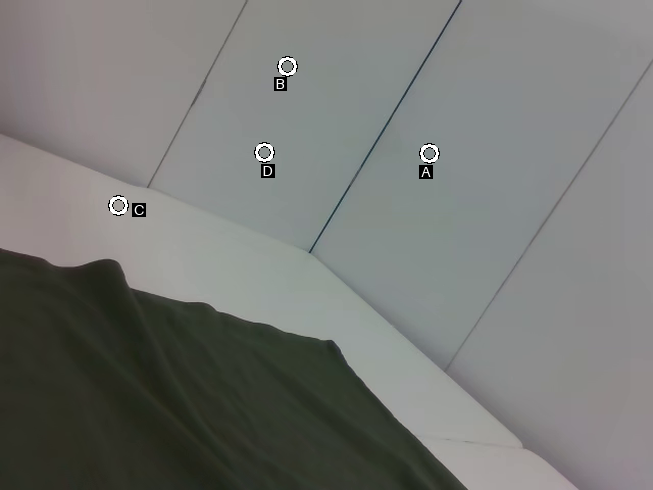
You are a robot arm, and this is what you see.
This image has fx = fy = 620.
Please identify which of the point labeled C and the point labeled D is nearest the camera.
point labeled C
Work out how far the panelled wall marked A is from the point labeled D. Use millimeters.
305
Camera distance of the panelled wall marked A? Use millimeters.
1159
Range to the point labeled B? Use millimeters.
1057
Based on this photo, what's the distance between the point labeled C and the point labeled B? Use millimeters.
395
